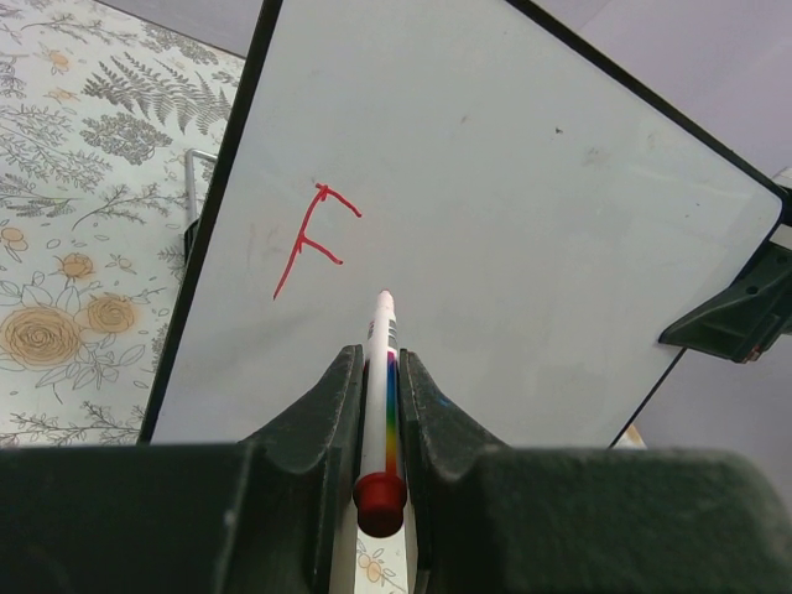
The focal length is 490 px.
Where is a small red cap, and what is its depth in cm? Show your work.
Position in the image: (380, 491)
Endpoints: (380, 473), (380, 537)
Apparent size = 537 - 473 = 64 px
Actual size ~ 1.1 cm
Distance = focal length * actual size / apparent size = 490 * 1.1 / 64 = 8.4 cm
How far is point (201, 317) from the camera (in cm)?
22.0
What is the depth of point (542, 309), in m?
0.315
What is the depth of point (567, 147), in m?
0.256
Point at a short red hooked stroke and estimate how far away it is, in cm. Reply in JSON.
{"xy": [323, 188], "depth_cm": 21.4}
